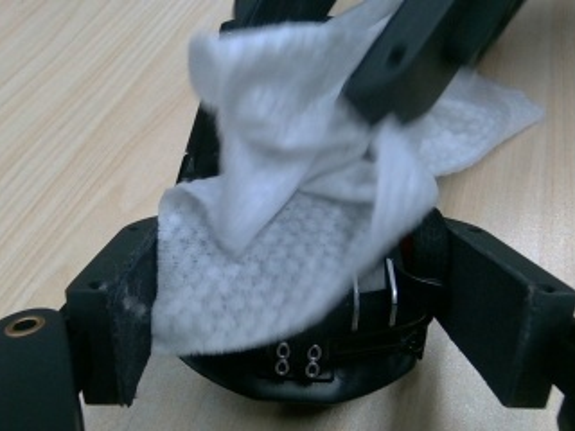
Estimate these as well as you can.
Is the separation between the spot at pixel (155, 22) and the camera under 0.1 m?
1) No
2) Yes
1) No
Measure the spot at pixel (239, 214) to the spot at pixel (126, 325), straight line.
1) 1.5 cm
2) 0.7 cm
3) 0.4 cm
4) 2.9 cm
4) 2.9 cm
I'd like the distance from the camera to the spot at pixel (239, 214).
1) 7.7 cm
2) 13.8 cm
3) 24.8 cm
1) 7.7 cm
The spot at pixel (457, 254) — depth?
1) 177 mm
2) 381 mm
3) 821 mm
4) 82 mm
4) 82 mm
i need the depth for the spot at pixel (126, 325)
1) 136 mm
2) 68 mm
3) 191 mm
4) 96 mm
2) 68 mm
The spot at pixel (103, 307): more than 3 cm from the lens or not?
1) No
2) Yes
2) Yes
